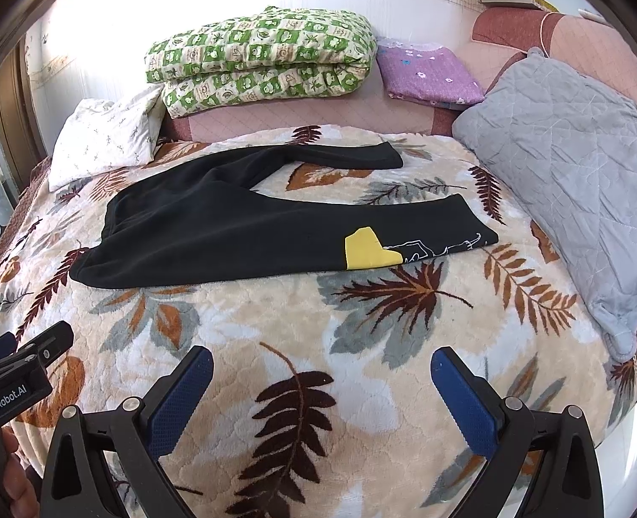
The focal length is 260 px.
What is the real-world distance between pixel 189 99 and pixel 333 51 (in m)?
0.330

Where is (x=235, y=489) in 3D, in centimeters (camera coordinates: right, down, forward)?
(-5.8, 15.5, 11.8)

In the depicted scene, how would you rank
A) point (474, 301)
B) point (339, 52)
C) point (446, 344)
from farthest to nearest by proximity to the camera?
1. point (339, 52)
2. point (474, 301)
3. point (446, 344)

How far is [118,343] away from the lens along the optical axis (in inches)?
7.52

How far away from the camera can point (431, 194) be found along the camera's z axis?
1.210 ft

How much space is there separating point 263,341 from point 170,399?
13.9 cm

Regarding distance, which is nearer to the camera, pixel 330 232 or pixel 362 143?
pixel 330 232

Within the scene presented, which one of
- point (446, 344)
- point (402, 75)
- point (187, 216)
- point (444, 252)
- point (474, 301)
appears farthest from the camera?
point (402, 75)

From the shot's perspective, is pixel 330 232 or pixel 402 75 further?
pixel 402 75

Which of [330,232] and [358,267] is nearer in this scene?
[358,267]

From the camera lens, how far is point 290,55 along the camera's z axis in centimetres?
38.5

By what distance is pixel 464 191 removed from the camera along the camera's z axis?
0.387 metres

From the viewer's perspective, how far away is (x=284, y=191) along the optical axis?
1.231ft

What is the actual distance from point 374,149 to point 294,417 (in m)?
0.461

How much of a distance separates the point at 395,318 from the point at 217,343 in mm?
156

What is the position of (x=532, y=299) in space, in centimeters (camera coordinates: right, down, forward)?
(24.4, 4.2, 22.2)

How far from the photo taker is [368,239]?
28.7 centimetres

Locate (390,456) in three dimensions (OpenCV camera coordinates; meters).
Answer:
(0.049, 0.133, 0.135)

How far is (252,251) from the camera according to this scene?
10.57 inches

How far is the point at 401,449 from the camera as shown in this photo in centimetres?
13.7

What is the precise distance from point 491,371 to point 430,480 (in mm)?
102

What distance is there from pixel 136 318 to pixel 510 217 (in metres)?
0.540

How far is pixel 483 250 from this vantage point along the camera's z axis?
28.3 cm
